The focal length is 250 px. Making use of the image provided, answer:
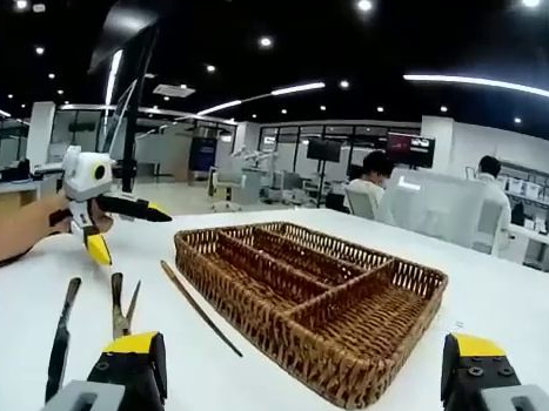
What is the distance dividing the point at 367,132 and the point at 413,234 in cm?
515.1

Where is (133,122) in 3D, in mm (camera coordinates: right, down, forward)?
(-502, -299, 743)

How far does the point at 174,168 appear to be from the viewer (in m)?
5.552

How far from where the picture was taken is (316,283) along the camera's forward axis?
0.864 feet

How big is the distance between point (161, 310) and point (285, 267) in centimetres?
16.2

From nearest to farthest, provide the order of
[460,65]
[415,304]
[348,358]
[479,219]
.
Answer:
1. [348,358]
2. [415,304]
3. [479,219]
4. [460,65]

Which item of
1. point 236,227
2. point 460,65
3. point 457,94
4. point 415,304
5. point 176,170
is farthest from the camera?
point 176,170

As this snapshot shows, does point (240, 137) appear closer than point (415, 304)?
No

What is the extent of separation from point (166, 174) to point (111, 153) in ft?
17.539

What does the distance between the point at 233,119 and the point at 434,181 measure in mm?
5467

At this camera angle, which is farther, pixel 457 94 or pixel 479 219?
pixel 457 94

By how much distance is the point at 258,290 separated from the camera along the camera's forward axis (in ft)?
1.034

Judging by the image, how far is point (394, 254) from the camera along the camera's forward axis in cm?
54.8

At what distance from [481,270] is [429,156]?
2.554 metres

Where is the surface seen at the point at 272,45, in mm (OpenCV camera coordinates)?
(-104, -2511, 3301)

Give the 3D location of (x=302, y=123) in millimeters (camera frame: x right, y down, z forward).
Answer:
(644, -1974, 5736)

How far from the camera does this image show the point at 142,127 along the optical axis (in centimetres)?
530.2

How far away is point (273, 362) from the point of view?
7.61 inches

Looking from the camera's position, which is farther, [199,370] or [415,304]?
[415,304]

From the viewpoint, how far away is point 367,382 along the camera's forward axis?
0.426ft

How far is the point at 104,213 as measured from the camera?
0.350m

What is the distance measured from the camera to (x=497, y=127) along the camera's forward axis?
3.275 metres

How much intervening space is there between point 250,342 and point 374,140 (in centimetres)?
579.9
